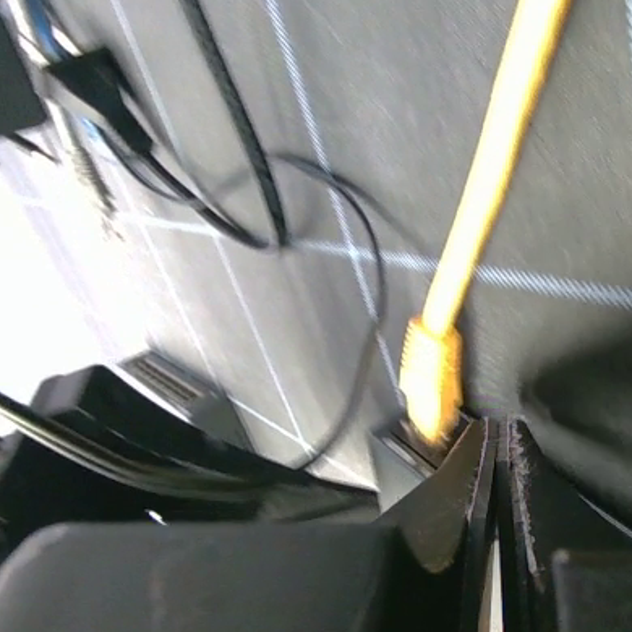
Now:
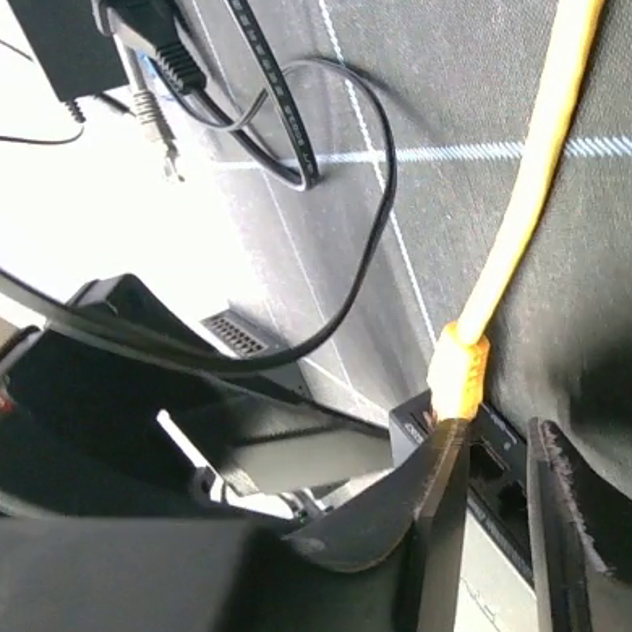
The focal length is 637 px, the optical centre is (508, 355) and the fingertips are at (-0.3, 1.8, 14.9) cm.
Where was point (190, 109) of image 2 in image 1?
[139, 176]
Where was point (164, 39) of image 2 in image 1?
[112, 108]
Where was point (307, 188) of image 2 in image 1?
[274, 254]
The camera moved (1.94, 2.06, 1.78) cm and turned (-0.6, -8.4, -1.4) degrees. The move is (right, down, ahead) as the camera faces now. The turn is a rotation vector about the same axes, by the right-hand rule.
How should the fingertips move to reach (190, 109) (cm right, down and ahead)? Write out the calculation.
Same point in image 1: (139, 176)
Lens distortion: small
Without the rotation = (139, 176) rotated by (0.6, 8.4, 1.4) degrees = (258, 174)
Shift in x = 258 − 190 = 68 px
Pixels from centre = 258 − 508 = -250 px
Depth = (focal length × move right − pixels from centre × move ahead) / shift = (637 × 1.94 − (-250) × 1.78) / 68 = (1235.78 − (-445)) / 68 = 1680.78 / 68 = 24.7 cm
Right of the camera ≈ -12.5 cm
Down from the camera ≈ -9.7 cm
Offset = (right, down, depth) − fingertips = (-12.5, -9.7, 24.7) − (-0.3, 1.8, 14.9) = (-12.2, -11.5, 9.8) cm
Between the fingers? no
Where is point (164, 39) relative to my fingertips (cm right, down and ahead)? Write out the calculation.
Same point in image 1: (112, 108)
Lens distortion: small
Without the rotation = (112, 108) rotated by (0.6, 8.4, 1.4) degrees = (236, 111)
Shift in x = 236 − 164 = 72 px
Pixels from centre = 236 − 508 = -272 px
Depth = (focal length × move right − pixels from centre × move ahead) / shift = (637 × 1.94 − (-272) × 1.78) / 72 = (1235.78 − (-484.16)) / 72 = 1719.94 / 72 = 23.9 cm
Right of the camera ≈ -13.1 cm
Down from the camera ≈ -12.0 cm
Offset = (right, down, depth) − fingertips = (-13.1, -12.0, 23.9) − (-0.3, 1.8, 14.9) = (-12.8, -13.8, 9.0) cm
Between the fingers? no
